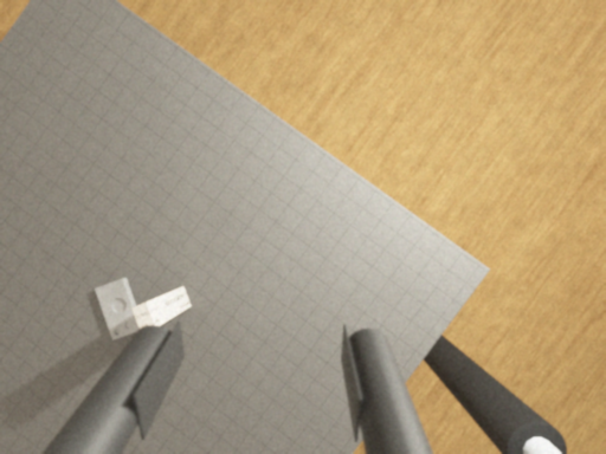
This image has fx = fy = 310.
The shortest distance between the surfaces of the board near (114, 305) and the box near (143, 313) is 6.5 cm.
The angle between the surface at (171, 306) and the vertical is 0 deg.
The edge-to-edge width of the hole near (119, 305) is 2.6 cm.
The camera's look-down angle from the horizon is 88 deg.
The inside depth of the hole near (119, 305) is 0.4 cm.
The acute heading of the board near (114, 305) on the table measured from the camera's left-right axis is 70 deg.
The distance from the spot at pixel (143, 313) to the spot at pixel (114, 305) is 15.7 cm.
